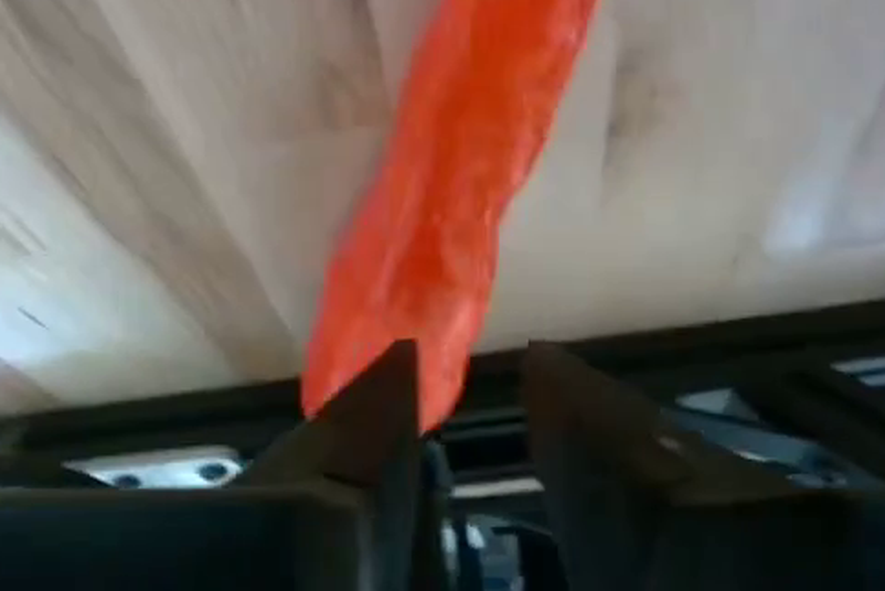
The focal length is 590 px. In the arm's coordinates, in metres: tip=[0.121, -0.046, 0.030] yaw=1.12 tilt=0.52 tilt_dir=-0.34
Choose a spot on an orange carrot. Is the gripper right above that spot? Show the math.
Orange carrot: at (467, 152)
Spot straight below the gripper: (465, 321)
Error right in the image ≈ 0.000 m
Error up in the image ≈ 0.029 m
Image right, in the arm's axes = (cos(yaw), sin(yaw)) = (cos(1.12), sin(1.12)) = (0.436, 0.900)
Image up, in the arm's axes = (-sin(yaw), cos(yaw)) = (-0.900, 0.436)
Move = error right × image right + error up × image up = 0.000 × (0.436, 0.900) + 0.029 × (-0.900, 0.436) = (-0.026, 0.013) m
Goal = tip + move = (0.121, -0.046) + (-0.026, 0.013) = (0.095, -0.033) m
Length of the move = √((-0.026)² + 0.013²) = 0.029 m
Lined up (within 0.02 m)? 0.029 ≥ 0.02, so no
